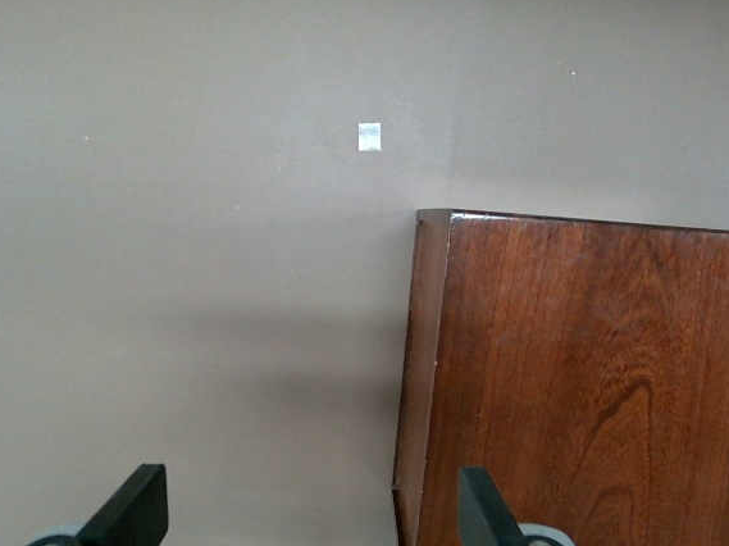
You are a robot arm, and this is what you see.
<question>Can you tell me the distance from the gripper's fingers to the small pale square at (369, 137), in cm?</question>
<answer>44.7</answer>
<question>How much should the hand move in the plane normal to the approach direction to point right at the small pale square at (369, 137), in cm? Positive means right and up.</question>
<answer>3.5, 20.0</answer>
